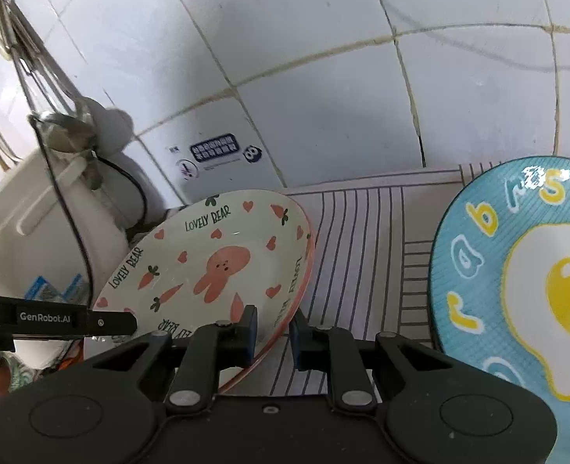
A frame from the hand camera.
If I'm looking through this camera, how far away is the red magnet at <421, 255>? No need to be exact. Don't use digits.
no red magnet in view
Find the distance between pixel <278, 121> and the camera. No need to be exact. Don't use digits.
twenty-six centimetres
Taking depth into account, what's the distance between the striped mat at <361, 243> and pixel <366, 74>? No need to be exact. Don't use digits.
fourteen centimetres
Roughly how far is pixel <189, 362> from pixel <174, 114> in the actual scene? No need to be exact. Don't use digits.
twenty-eight centimetres
